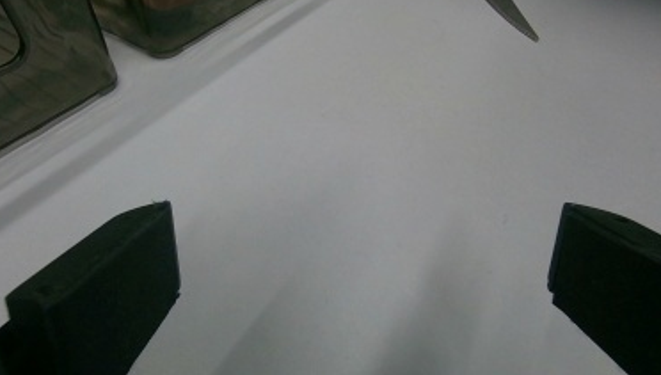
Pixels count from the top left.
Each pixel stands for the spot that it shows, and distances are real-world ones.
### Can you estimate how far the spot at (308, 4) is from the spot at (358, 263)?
192 mm.

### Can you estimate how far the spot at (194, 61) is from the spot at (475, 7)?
201 mm.

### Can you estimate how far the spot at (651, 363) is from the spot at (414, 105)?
157 mm.

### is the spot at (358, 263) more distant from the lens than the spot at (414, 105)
No.

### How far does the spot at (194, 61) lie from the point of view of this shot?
209 mm.

